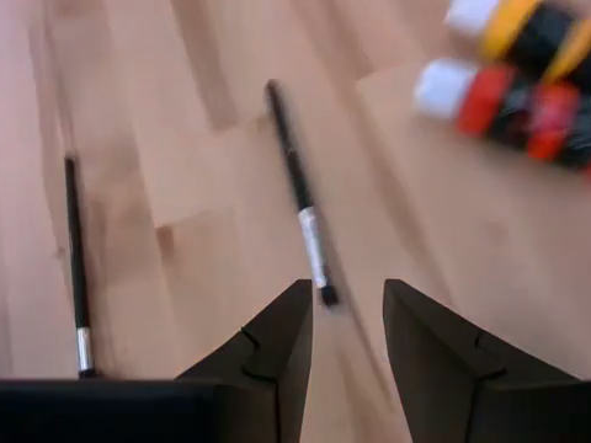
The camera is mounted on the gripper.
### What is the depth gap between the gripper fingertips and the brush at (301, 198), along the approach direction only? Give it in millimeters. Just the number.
103

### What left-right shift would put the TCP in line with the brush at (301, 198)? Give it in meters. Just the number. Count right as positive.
-0.02

